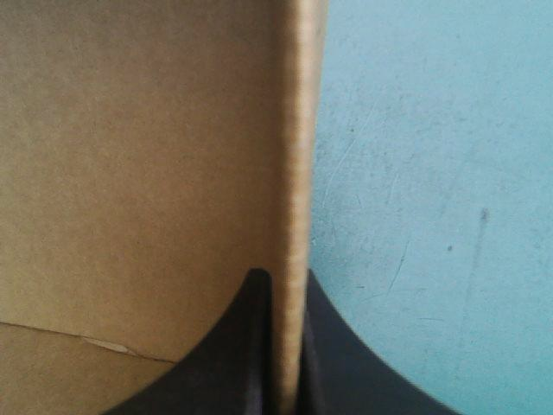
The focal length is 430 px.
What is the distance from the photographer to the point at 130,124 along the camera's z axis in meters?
0.17

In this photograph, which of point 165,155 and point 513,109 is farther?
point 513,109

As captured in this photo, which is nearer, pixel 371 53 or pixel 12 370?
pixel 12 370

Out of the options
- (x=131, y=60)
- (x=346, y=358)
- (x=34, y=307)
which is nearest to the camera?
(x=346, y=358)

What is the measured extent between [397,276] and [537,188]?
13.0 centimetres

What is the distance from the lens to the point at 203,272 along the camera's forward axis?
18.3 centimetres

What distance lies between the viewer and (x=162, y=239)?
0.18 metres

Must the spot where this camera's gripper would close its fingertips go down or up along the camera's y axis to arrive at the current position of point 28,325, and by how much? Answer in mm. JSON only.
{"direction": "down", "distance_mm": 33}

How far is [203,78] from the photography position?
0.534ft

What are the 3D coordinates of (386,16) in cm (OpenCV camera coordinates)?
(9.1, -13.8, 34.9)

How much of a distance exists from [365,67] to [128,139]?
22.8 centimetres

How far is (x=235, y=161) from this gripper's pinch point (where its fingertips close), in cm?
6.6

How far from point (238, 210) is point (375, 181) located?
183 mm

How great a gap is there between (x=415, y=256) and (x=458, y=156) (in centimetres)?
8.5

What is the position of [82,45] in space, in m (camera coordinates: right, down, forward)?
(-0.074, -0.055, 0.166)

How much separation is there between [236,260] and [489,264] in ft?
0.76

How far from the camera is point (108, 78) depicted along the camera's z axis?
0.17m

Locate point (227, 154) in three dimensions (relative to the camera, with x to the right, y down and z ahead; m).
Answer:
(-0.019, -0.013, 0.170)

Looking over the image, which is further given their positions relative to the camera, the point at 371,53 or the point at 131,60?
the point at 371,53

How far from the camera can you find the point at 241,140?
0.551 feet

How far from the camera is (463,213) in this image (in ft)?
1.08

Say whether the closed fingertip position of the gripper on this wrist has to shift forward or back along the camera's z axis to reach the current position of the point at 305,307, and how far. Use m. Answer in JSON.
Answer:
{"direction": "back", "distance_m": 0.028}

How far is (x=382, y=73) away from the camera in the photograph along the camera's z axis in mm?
343

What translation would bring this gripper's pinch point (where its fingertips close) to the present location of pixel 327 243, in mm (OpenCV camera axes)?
(38, 11, 202)

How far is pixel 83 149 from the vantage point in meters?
0.18

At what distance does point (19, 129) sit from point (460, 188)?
29.4 centimetres

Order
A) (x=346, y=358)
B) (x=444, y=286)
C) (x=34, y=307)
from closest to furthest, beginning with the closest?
(x=346, y=358) < (x=34, y=307) < (x=444, y=286)
